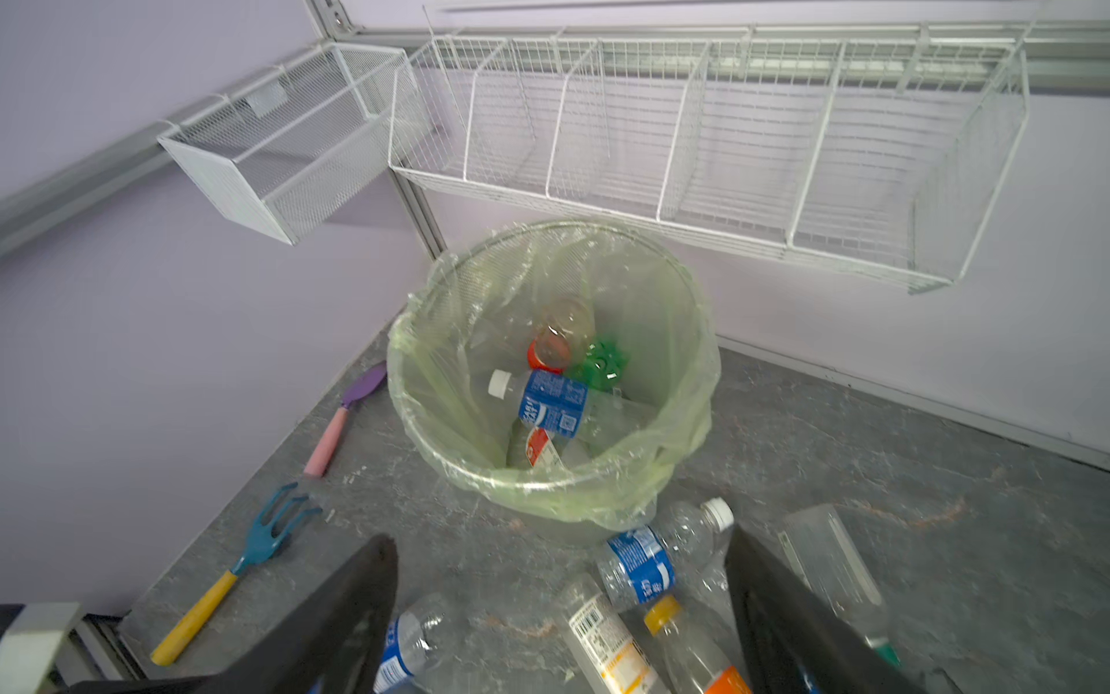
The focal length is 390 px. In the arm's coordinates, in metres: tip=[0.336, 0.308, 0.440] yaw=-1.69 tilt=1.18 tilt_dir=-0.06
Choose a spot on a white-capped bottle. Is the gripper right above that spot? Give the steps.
White-capped bottle: at (661, 553)
Going straight down, the gripper lands at: (615, 654)
Gap right in the picture ~ 0.057 m
Gap up in the picture ~ 0.079 m
Picture right, in the arm's axes = (cos(yaw), sin(yaw)) = (cos(-1.69), sin(-1.69)) = (-0.119, -0.993)
Picture up, in the arm's axes = (-sin(yaw), cos(yaw)) = (0.993, -0.119)
Move = gap right * picture right + gap up * picture up = 0.057 * (-0.119, -0.993) + 0.079 * (0.993, -0.119) = (0.072, -0.066) m
Goal = tip + move = (0.336, 0.308) + (0.072, -0.066) = (0.408, 0.242) m
Distance to move = sqrt(0.072**2 + (-0.066)**2) = 0.098 m
Lined up (within 0.02 m)? 0.098 >= 0.02, so no
